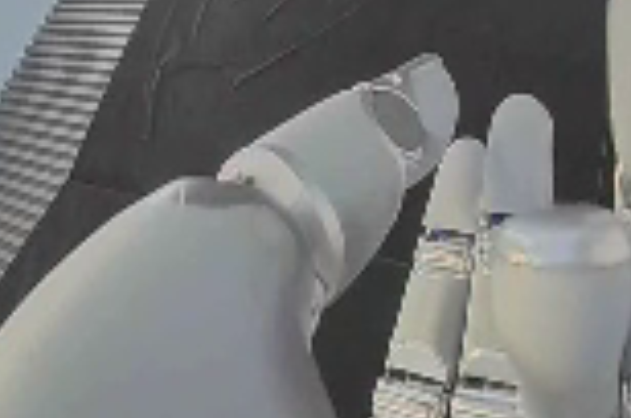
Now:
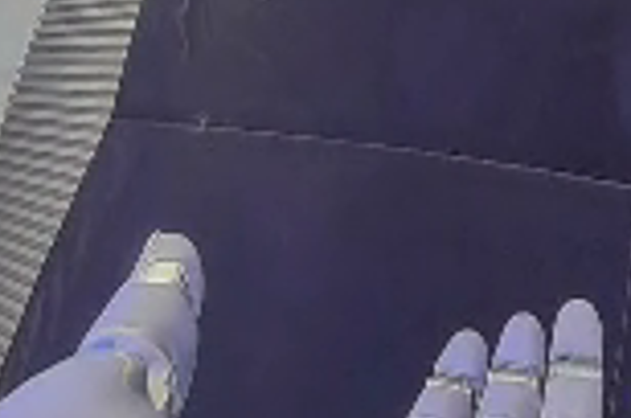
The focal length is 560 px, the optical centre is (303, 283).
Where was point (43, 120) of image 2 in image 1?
[0, 171]
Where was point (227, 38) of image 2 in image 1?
[188, 122]
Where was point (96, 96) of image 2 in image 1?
[55, 156]
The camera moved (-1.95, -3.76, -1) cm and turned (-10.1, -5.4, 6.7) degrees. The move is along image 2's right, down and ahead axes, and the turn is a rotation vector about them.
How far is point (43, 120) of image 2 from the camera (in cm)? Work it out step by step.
Match in image 1: (0, 171)
Lens distortion: too large to triangulate
Depth by eye ≈ 131.1 cm
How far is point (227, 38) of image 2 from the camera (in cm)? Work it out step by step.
Match in image 1: (188, 122)
Lens distortion: too large to triangulate
Depth by eye ≈ 107.1 cm
